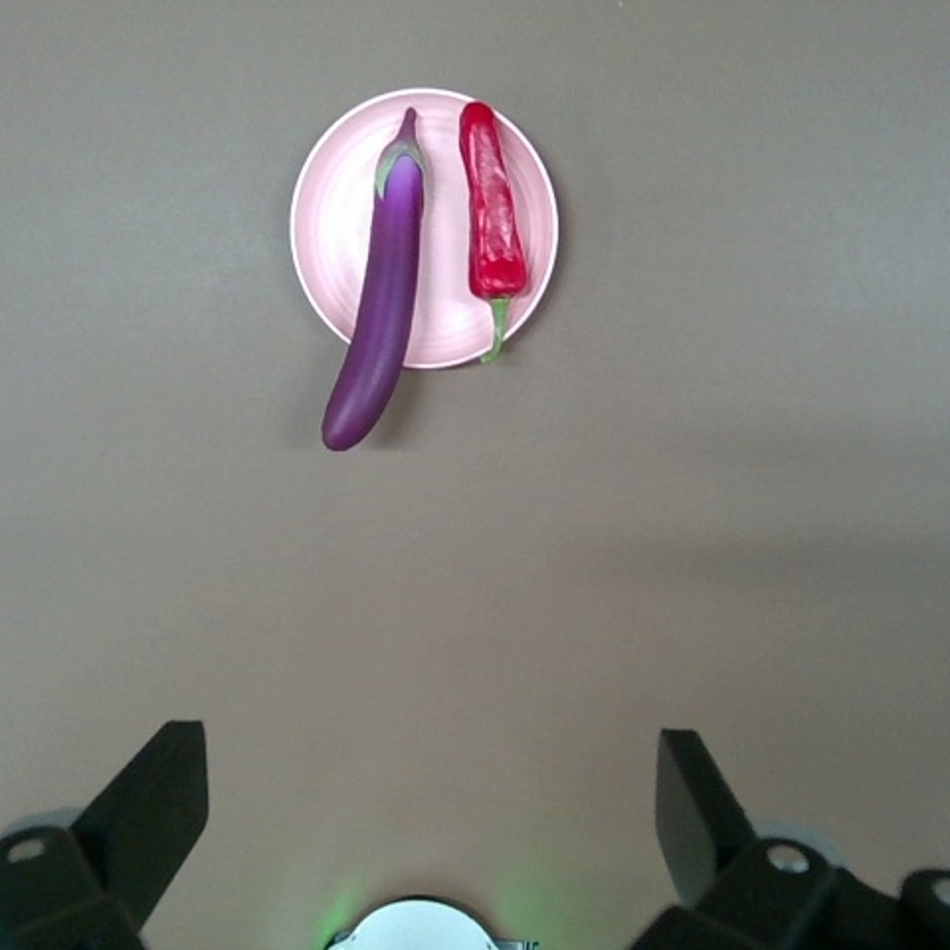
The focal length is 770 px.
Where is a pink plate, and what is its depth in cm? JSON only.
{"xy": [331, 208], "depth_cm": 58.1}
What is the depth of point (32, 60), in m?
0.578
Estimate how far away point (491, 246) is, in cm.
54.7
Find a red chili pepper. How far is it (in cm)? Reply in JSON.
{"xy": [499, 268], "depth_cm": 55.0}
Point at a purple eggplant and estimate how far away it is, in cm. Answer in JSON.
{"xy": [388, 291], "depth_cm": 53.9}
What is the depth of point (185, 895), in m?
0.713
